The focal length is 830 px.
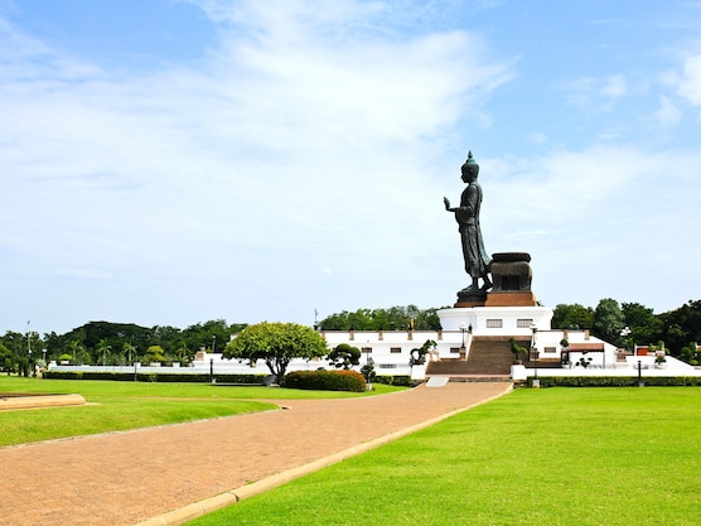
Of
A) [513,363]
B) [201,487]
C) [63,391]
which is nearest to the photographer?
[201,487]

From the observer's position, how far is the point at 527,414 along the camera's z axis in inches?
872

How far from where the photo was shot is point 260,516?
8.35m

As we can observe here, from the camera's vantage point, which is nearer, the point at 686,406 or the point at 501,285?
the point at 686,406

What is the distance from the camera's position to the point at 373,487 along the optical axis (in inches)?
386

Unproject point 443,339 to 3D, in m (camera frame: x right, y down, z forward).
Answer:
(6.68, 5.55, 59.97)

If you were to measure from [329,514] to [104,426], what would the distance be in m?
10.8

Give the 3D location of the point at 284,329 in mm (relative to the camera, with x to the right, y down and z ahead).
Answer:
(-3281, 3316, 41250)

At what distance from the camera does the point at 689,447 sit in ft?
43.2

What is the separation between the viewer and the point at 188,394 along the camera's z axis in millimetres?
32375

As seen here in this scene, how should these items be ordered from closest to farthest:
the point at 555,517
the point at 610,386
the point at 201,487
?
the point at 555,517 < the point at 201,487 < the point at 610,386

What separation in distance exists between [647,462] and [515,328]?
174 feet

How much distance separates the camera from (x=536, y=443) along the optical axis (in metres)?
14.3

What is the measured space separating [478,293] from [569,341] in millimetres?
9388

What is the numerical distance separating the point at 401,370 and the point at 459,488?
39.3 m

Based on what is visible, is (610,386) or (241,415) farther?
(610,386)

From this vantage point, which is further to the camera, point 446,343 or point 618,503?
point 446,343

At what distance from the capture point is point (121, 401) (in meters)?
24.5

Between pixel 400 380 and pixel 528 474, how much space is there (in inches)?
1383

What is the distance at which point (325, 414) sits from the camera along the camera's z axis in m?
23.2

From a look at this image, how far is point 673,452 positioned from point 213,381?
116ft

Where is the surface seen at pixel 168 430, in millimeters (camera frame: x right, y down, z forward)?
(-3951, 3638, 18047)

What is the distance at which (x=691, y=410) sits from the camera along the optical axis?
22.2m
